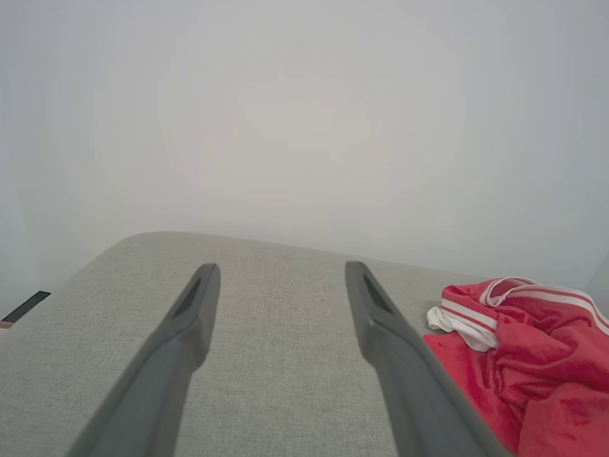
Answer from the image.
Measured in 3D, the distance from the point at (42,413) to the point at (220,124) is 19 inches.
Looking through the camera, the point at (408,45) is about 21 inches away.
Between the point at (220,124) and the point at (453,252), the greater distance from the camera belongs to the point at (453,252).
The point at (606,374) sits 9 inches from the camera.
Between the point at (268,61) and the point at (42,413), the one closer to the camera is the point at (42,413).
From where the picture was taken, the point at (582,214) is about 27 inches away.
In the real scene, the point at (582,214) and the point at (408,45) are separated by 21 inches, point to point.
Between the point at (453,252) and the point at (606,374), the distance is 20 inches.
